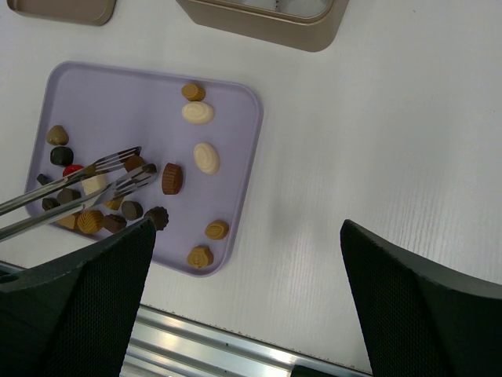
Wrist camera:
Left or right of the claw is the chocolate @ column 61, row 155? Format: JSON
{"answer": "left"}

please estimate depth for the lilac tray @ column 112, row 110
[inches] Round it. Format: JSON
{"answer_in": 15}

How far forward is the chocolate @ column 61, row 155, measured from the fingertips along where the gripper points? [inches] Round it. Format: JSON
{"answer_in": 8}

